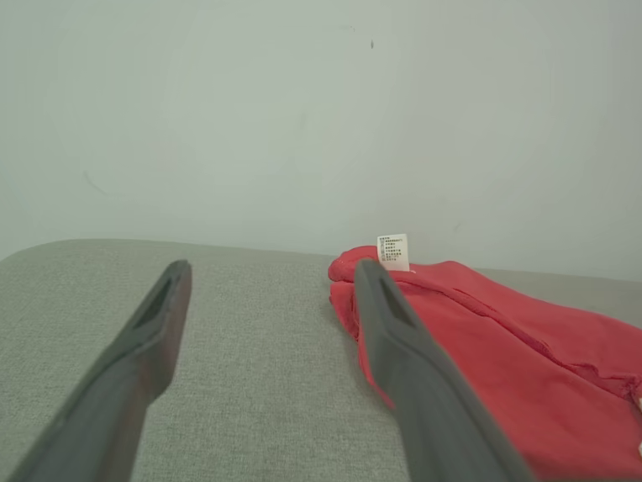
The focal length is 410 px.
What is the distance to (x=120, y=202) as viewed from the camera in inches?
24.25

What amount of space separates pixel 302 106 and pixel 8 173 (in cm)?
47.0

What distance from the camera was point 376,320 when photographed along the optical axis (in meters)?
0.092

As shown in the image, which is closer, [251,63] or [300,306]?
[300,306]

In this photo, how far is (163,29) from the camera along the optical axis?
21.54 inches

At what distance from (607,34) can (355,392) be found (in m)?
0.637

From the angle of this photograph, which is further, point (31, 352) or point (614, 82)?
point (614, 82)

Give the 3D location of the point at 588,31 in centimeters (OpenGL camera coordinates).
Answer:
(37.0, 29.1, -61.0)

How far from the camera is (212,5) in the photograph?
546mm

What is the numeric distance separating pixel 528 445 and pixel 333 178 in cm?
46.4

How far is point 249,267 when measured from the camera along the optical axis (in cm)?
43.1

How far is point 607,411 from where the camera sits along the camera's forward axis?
271 millimetres

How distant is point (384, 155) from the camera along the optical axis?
635 mm

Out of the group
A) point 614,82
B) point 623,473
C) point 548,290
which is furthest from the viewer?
point 614,82

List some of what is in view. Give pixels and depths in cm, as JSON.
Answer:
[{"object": "garment", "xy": [512, 362], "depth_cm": 29.4}]

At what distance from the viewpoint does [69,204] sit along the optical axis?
609 mm

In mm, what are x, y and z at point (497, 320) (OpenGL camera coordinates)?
(132, -59, -317)

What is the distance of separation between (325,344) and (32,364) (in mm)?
220
